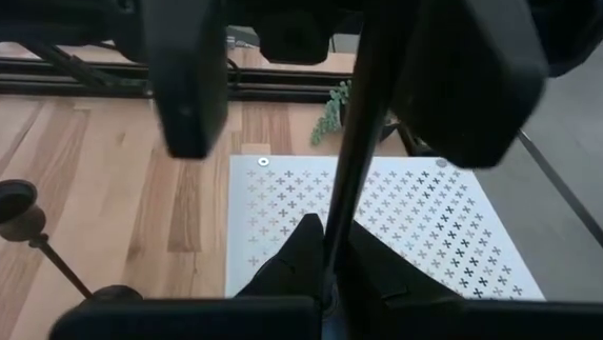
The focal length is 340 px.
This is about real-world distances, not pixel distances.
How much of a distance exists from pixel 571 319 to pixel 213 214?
430 mm

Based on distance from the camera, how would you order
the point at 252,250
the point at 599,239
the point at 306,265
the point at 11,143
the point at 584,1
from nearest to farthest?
the point at 306,265, the point at 584,1, the point at 252,250, the point at 11,143, the point at 599,239

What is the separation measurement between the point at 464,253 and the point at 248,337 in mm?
272

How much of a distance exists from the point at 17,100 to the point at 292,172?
504 mm

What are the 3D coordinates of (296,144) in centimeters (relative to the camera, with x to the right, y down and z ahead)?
(-0.8, -4.0, 54.3)

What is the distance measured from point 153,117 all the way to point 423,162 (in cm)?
41.9

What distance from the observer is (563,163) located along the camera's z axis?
1.914m

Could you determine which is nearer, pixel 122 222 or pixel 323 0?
pixel 323 0

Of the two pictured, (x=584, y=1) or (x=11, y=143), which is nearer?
(x=584, y=1)

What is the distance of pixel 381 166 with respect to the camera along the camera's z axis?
0.318m

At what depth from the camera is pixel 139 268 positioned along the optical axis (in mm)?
379

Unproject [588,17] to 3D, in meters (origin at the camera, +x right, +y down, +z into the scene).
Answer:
(0.082, -0.043, 0.098)

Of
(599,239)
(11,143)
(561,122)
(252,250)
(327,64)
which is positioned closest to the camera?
(252,250)

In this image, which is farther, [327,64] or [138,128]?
[327,64]

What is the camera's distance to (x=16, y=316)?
33.0 cm

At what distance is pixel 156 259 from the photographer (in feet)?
1.272

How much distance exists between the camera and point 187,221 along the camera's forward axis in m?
0.427

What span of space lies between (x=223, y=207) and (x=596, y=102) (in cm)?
292.7

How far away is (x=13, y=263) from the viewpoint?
1.190ft

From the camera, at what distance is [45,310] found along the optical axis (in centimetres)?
33.7

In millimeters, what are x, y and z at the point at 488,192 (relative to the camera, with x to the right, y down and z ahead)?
(930, 110, 1708)

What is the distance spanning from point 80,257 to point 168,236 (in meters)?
0.095

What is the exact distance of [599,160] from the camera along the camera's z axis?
1969 millimetres
